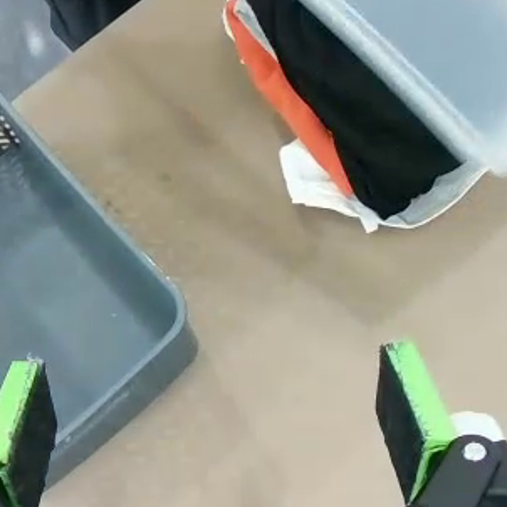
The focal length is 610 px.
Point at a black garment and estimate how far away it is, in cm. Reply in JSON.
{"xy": [392, 158], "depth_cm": 43.7}
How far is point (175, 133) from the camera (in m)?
0.573
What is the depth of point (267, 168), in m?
0.543
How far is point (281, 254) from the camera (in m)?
0.507
